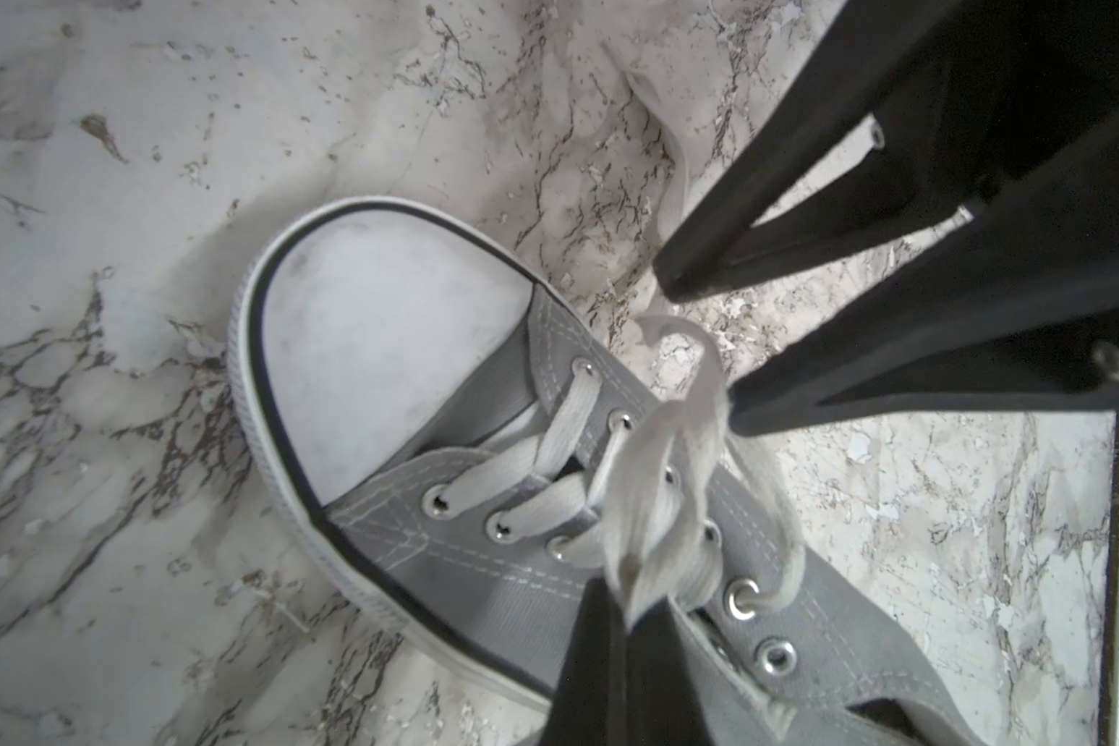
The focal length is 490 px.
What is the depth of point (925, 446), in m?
0.234
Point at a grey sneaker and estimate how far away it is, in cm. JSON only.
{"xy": [440, 412], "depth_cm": 11.3}
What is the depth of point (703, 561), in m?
0.116
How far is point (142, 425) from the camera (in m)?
0.124
